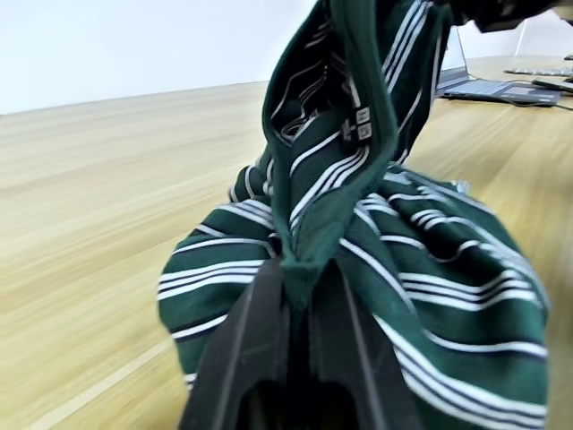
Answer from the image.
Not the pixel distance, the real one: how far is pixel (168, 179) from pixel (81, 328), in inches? 6.8
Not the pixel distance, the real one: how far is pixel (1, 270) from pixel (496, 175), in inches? 16.6
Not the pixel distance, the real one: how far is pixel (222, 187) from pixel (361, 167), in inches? 7.0
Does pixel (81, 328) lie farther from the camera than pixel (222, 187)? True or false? False.
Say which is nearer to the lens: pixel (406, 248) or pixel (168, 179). pixel (406, 248)
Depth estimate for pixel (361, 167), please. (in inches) 4.5
